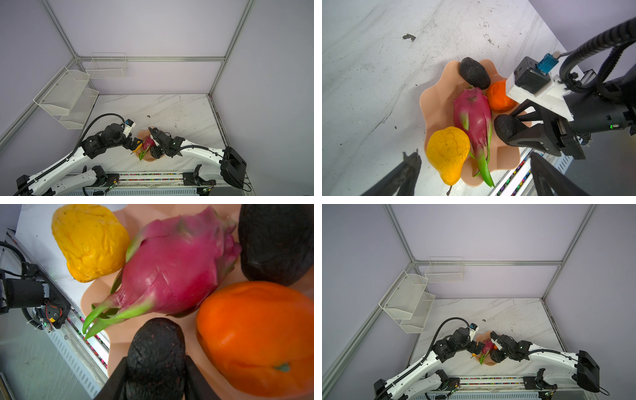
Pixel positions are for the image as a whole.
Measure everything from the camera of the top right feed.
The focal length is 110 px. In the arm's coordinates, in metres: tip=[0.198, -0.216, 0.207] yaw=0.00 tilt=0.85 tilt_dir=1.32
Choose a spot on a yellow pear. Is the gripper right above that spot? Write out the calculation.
Yellow pear: pixel (447, 150)
Spot straight below the gripper: (461, 151)
Offset right in the picture ≈ -0.019 m
Offset up in the picture ≈ 0.002 m
Picture right, in the arm's axes = (cos(yaw), sin(yaw)) = (cos(0.00), sin(0.00)) = (1.000, 0.000)
Picture up, in the arm's axes = (-sin(yaw), cos(yaw)) = (0.000, 1.000)
Move = offset right · picture right + offset up · picture up = -0.019 · (1.000, 0.000) + 0.002 · (0.000, 1.000) = (-0.019, 0.002) m
Goal = tip + move = (0.198, -0.216) + (-0.019, 0.002) = (0.179, -0.214) m
Distance to move = √((-0.019)² + 0.002²) = 0.019 m
Lined up (within 0.02 m)? 0.019 < 0.02, so yes
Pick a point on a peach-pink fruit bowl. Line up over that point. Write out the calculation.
Peach-pink fruit bowl: pixel (439, 108)
Spot straight below the gripper: (461, 151)
Offset right in the picture ≈ -0.041 m
Offset up in the picture ≈ 0.079 m
Picture right, in the arm's axes = (cos(yaw), sin(yaw)) = (cos(0.00), sin(0.00)) = (1.000, 0.000)
Picture up, in the arm's axes = (-sin(yaw), cos(yaw)) = (0.000, 1.000)
Move = offset right · picture right + offset up · picture up = -0.041 · (1.000, 0.000) + 0.079 · (0.000, 1.000) = (-0.041, 0.079) m
Goal = tip + move = (0.198, -0.216) + (-0.041, 0.079) = (0.157, -0.137) m
Distance to move = √((-0.041)² + 0.079²) = 0.089 m
Already lined up (within 0.02 m)? 0.089 ≥ 0.02, so no
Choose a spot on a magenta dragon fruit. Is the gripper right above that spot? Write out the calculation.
Magenta dragon fruit: pixel (473, 115)
Spot straight below the gripper: (461, 151)
Offset right in the picture ≈ 0.025 m
Offset up in the picture ≈ 0.056 m
Picture right, in the arm's axes = (cos(yaw), sin(yaw)) = (cos(0.00), sin(0.00)) = (1.000, 0.000)
Picture up, in the arm's axes = (-sin(yaw), cos(yaw)) = (0.000, 1.000)
Move = offset right · picture right + offset up · picture up = 0.025 · (1.000, 0.000) + 0.056 · (0.000, 1.000) = (0.025, 0.056) m
Goal = tip + move = (0.198, -0.216) + (0.025, 0.056) = (0.223, -0.160) m
Distance to move = √(0.025² + 0.056²) = 0.061 m
Lined up (within 0.02 m)? 0.061 ≥ 0.02, so no
